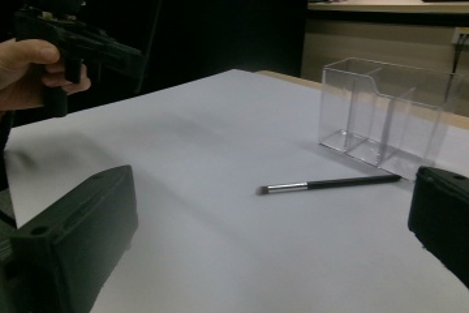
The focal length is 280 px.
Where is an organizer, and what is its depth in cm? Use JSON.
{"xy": [388, 101], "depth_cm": 27.9}
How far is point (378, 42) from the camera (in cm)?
143.6
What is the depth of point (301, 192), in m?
0.294
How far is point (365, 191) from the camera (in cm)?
29.0
